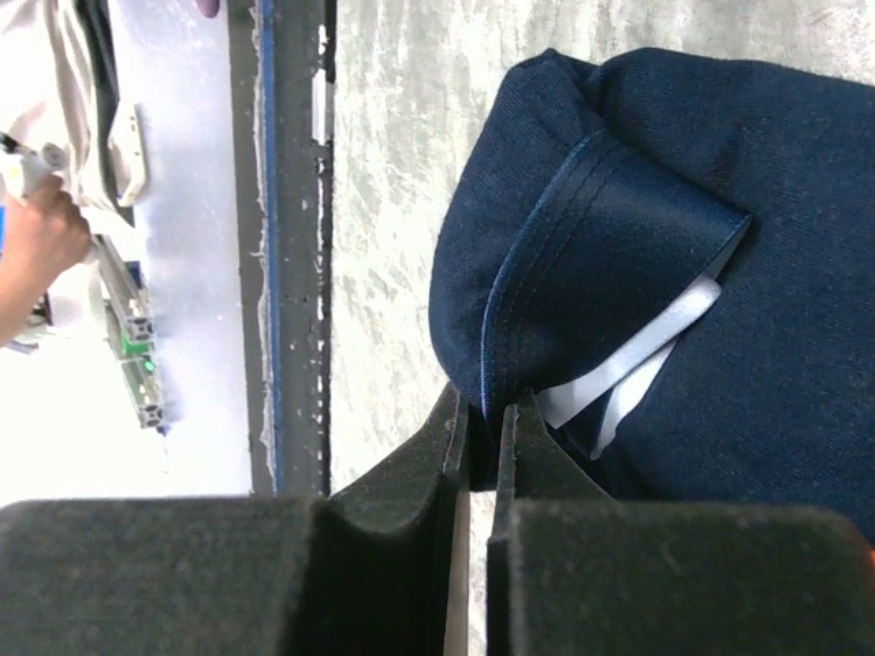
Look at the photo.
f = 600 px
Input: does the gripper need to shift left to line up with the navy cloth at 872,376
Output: no
